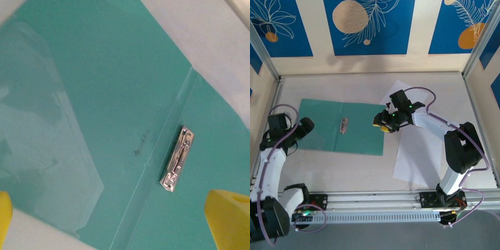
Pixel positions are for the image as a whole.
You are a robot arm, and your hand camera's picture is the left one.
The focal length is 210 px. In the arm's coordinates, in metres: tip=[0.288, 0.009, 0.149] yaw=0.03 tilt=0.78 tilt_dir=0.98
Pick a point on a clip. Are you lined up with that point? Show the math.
Clip: pixel (177, 166)
Where the gripper would land, going straight down: (42, 178)
Gap right in the image ≈ 0.187 m
Gap up in the image ≈ 0.007 m
Image right, in the arm's axes = (cos(yaw), sin(yaw)) = (cos(0.03), sin(0.03)) = (1.000, 0.030)
Image up, in the arm's axes = (-sin(yaw), cos(yaw)) = (-0.030, 1.000)
Move = gap right * image right + gap up * image up = 0.187 * (1.000, 0.030) + 0.007 * (-0.030, 1.000) = (0.187, 0.013) m
New position = tip + move = (0.288, 0.009) + (0.187, 0.013) = (0.475, 0.022) m
Length of the move = sqrt(0.187^2 + 0.013^2) = 0.187 m
Lined up (within 0.02 m)? 0.187 >= 0.02, so no
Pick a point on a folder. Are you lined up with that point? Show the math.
Folder: pixel (109, 94)
Where the gripper would land, going straight down: (42, 178)
Gap right in the image ≈ 0.079 m
Gap up in the image ≈ 0.099 m
Image right, in the arm's axes = (cos(yaw), sin(yaw)) = (cos(0.03), sin(0.03)) = (1.000, 0.030)
Image up, in the arm's axes = (-sin(yaw), cos(yaw)) = (-0.030, 1.000)
Move = gap right * image right + gap up * image up = 0.079 * (1.000, 0.030) + 0.099 * (-0.030, 1.000) = (0.076, 0.101) m
New position = tip + move = (0.288, 0.009) + (0.076, 0.101) = (0.364, 0.110) m
Length of the move = sqrt(0.076^2 + 0.101^2) = 0.126 m
Lined up (within 0.02 m)? 0.126 >= 0.02, so no
